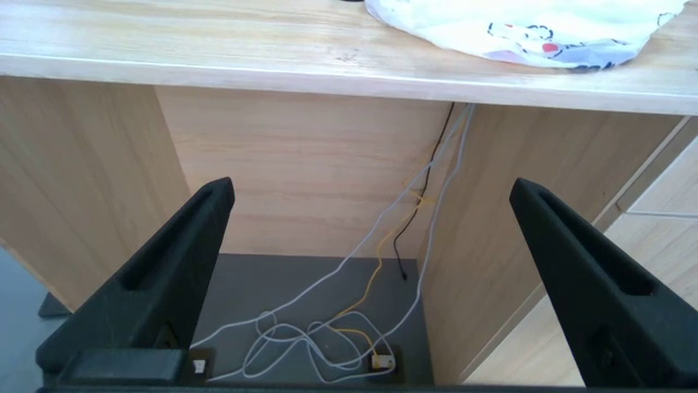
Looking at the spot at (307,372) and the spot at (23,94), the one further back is the spot at (307,372).
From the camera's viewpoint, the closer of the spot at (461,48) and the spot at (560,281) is the spot at (560,281).
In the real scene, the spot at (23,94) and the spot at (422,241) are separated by 1038 mm, point to point.
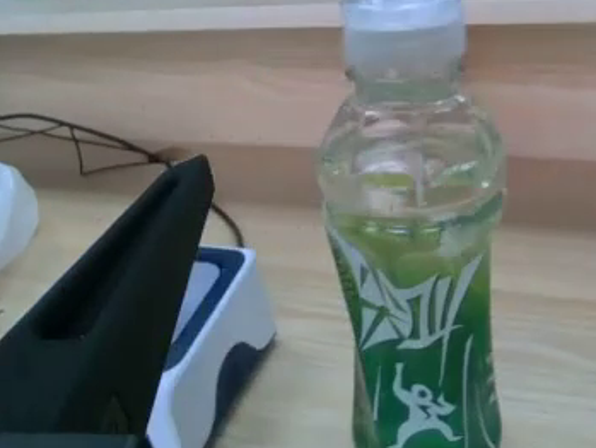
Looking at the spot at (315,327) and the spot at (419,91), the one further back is the spot at (315,327).
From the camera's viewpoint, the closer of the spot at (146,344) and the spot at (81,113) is the spot at (146,344).
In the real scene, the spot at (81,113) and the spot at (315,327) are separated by 519 mm, point to point.
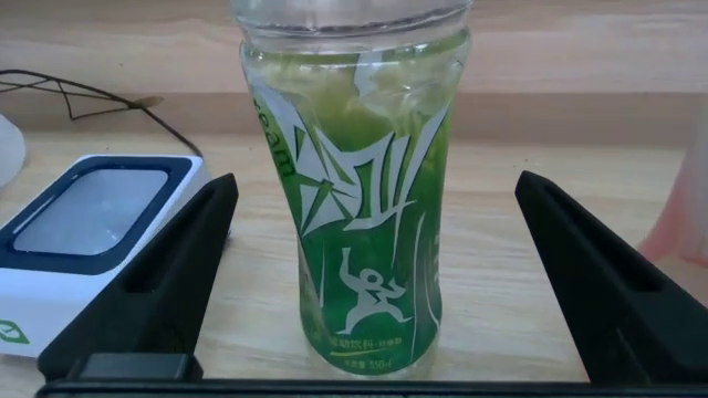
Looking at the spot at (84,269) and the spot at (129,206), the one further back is the spot at (129,206).
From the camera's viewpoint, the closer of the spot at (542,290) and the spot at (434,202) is the spot at (434,202).
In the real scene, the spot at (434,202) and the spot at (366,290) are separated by 41 mm, point to point.
